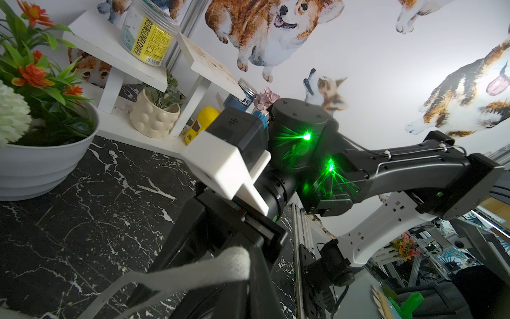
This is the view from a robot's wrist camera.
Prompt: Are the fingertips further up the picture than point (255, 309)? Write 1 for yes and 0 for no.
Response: 1

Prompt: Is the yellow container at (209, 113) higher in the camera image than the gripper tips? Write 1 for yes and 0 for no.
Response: 1

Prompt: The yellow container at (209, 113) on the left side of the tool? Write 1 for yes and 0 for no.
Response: 1

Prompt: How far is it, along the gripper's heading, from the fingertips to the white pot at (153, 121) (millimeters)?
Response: About 347 mm

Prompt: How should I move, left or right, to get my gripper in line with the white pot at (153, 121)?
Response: Left

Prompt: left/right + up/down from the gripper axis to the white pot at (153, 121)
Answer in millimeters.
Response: 227 mm left and 34 mm down

